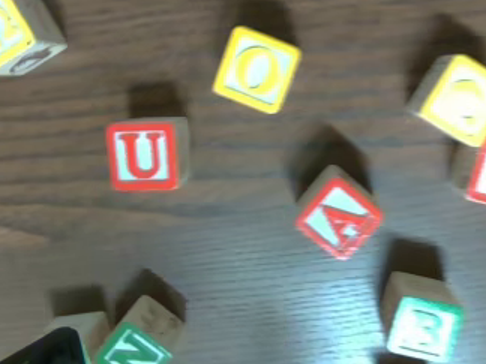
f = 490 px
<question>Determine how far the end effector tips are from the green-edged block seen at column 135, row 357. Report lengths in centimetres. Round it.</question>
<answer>17 cm</answer>
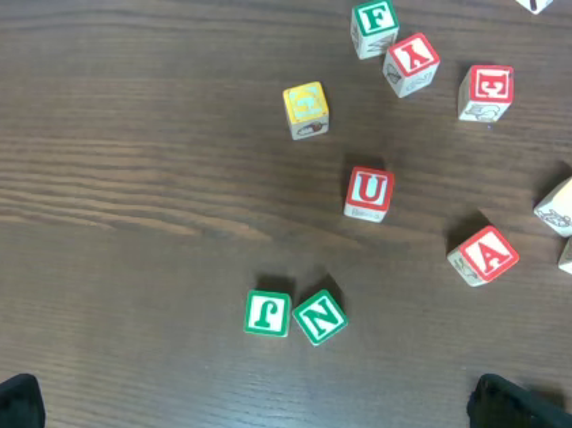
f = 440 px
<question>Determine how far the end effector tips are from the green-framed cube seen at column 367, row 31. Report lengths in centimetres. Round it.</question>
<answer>34 cm</answer>
